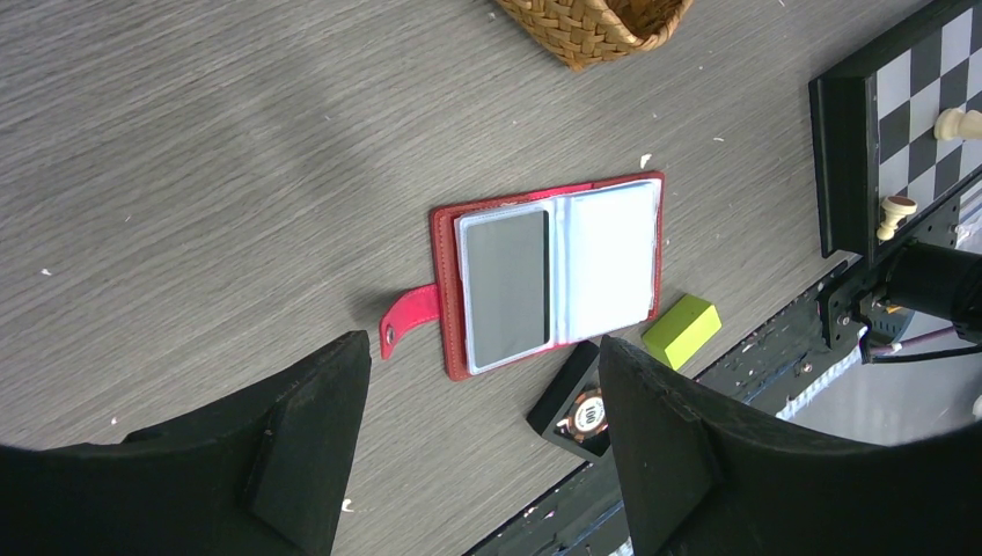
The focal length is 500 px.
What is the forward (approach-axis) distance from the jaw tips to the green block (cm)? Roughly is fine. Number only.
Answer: 12
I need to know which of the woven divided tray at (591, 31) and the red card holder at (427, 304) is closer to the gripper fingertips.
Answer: red card holder
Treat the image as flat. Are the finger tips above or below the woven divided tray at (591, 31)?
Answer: below
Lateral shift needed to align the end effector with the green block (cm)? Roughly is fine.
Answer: right: 14
